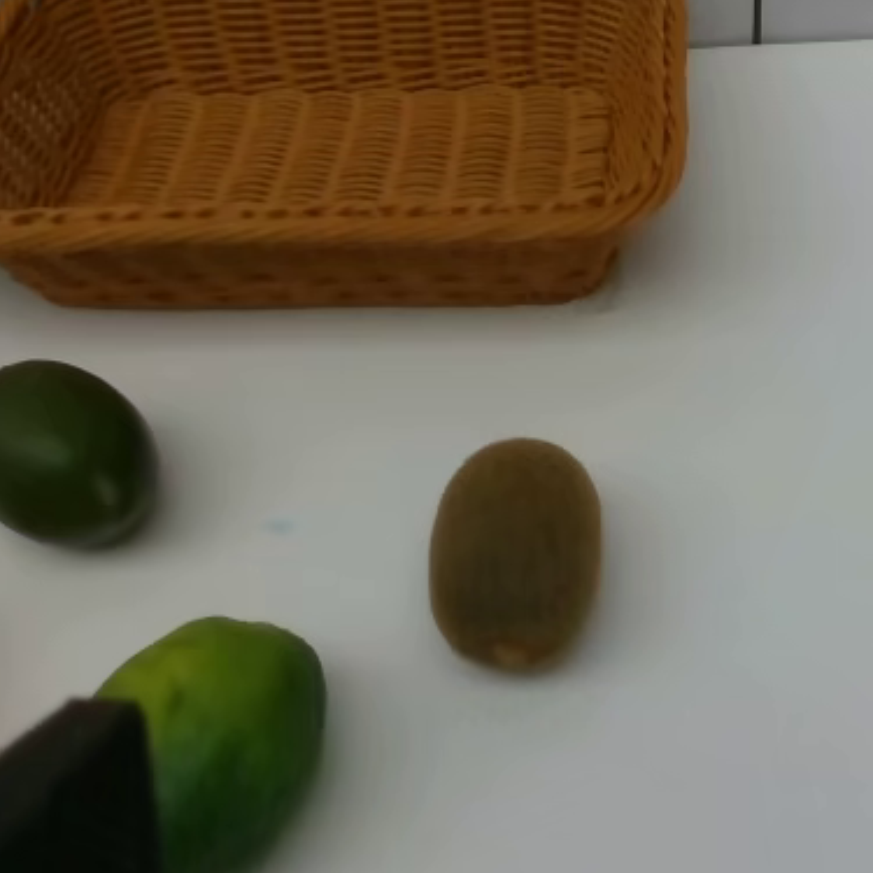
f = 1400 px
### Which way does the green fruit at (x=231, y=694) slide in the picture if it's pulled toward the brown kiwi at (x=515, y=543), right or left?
right

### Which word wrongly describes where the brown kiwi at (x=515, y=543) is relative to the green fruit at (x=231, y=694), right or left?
left

